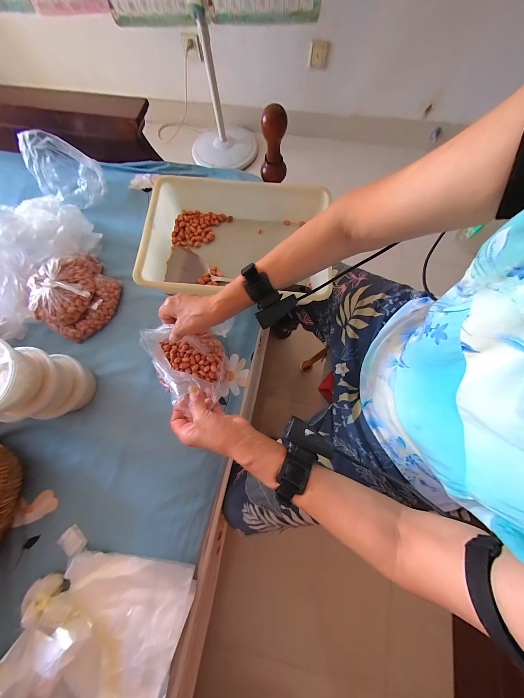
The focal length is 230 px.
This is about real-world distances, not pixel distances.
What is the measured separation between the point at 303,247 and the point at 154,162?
571 millimetres

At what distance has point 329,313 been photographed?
0.525 metres

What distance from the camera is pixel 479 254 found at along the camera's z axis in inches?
7.73

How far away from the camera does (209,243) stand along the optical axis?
548 mm

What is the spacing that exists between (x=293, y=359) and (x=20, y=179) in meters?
1.029

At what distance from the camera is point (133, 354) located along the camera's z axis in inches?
19.38

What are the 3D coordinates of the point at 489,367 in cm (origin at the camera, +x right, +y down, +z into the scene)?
(19.7, 1.6, 20.0)

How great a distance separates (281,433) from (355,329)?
60.8cm

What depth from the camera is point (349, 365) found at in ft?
1.546

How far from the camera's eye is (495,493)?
7.10 inches

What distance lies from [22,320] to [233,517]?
0.568m

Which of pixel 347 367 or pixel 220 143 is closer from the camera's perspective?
pixel 347 367

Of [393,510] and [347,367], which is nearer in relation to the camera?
[393,510]

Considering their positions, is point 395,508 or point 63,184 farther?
point 63,184

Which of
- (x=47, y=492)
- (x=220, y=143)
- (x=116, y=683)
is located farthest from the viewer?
(x=220, y=143)

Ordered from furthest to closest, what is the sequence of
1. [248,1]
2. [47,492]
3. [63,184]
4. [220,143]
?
[220,143] → [248,1] → [63,184] → [47,492]

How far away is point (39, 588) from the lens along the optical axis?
1.193 ft

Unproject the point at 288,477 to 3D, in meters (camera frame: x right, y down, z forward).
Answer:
(0.032, 0.157, 0.282)

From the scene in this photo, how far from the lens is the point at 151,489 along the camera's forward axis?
1.373 feet

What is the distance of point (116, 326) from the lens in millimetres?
517

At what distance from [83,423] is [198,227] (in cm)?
49.0

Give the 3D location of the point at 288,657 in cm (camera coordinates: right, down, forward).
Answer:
(11.4, 134.9, 101.1)

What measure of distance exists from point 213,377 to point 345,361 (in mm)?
268
